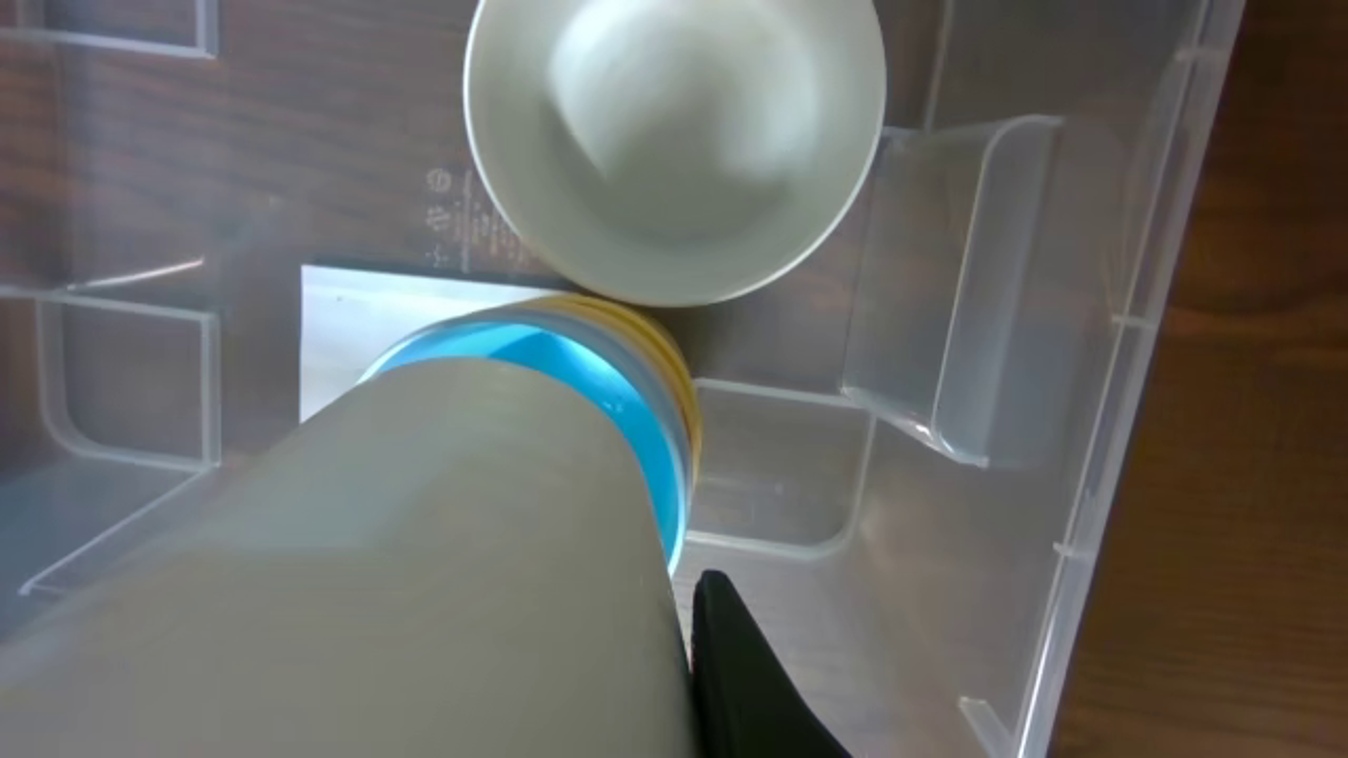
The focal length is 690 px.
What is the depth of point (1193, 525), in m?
0.279
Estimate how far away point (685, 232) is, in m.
0.253
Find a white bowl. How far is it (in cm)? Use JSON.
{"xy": [677, 114], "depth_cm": 25.1}
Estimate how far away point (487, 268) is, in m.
0.276
